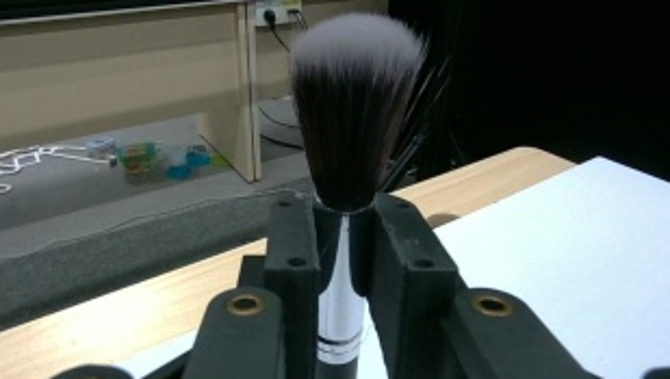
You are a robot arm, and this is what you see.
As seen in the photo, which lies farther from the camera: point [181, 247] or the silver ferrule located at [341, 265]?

point [181, 247]

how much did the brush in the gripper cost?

Can't tell, the photo shows nothing about its price.

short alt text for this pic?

A black robotic gripper holds a fluffy makeup-style brush upright near a table.

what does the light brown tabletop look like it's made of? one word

Wood

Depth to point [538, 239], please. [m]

0.46

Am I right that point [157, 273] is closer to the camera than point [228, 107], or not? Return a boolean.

true

